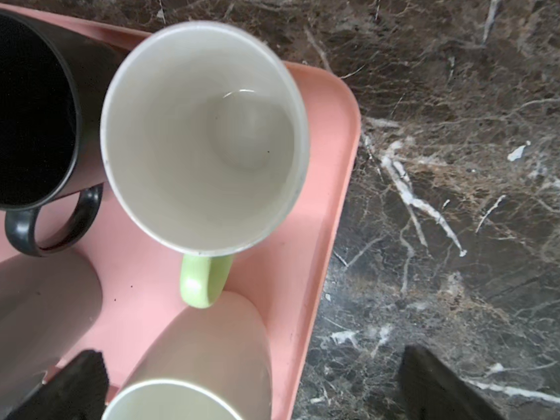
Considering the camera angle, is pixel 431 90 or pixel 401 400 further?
pixel 401 400

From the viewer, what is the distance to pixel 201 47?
12.4 centimetres

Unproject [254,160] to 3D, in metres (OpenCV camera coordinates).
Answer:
(-0.018, -0.032, 0.224)

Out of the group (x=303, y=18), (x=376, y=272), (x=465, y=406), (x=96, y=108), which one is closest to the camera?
(x=465, y=406)

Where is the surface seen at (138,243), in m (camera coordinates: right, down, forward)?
(-0.107, 0.023, 0.247)

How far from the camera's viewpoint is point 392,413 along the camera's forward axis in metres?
0.27

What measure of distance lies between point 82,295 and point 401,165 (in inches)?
9.44

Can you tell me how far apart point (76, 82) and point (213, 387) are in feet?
0.44

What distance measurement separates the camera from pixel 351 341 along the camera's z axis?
25.8cm

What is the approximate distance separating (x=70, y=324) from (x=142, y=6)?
0.21 metres

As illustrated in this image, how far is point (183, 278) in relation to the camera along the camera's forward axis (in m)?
0.15

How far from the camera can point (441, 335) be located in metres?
0.25

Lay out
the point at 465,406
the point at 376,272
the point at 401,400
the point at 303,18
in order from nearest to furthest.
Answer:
the point at 465,406
the point at 303,18
the point at 376,272
the point at 401,400

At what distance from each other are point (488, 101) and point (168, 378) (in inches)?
9.01

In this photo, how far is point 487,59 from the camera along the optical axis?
0.20 meters

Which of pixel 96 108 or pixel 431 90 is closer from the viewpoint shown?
pixel 96 108

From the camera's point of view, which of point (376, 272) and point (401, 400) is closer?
point (376, 272)

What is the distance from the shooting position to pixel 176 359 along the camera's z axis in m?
0.16

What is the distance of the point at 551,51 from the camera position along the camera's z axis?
202mm

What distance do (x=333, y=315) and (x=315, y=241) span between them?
56 mm

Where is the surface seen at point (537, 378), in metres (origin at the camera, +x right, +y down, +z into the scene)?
(0.174, 0.105, 0.255)

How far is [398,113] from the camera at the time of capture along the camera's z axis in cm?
21.6

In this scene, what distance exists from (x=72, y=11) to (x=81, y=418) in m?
0.24
